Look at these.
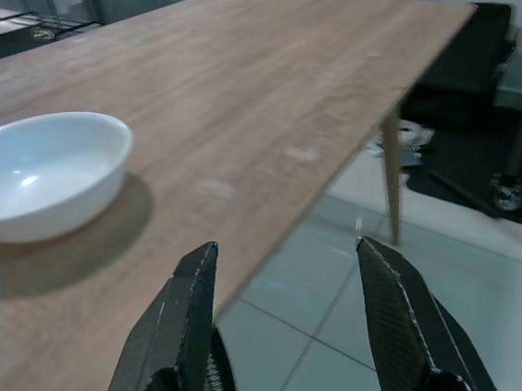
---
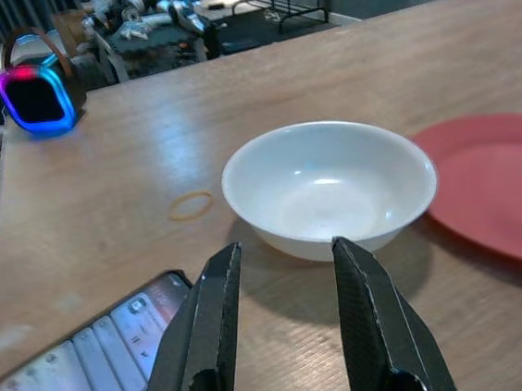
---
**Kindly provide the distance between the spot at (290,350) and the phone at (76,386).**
0.11 metres

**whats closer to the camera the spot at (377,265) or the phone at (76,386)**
The spot at (377,265)

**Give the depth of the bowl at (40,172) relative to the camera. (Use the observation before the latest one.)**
0.35 metres

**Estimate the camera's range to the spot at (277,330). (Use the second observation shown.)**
0.22 metres

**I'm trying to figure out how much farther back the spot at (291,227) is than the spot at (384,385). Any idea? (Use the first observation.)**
0.23 metres

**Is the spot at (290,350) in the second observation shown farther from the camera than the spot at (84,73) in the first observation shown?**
No

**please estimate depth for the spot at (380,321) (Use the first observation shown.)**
0.09 metres

